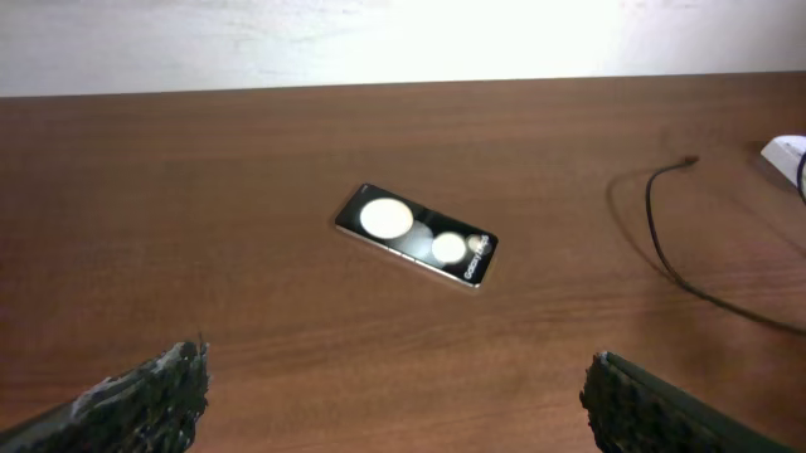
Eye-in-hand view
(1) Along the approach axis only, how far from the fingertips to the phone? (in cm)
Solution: 31.1 cm
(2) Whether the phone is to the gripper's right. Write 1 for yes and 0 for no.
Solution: 1
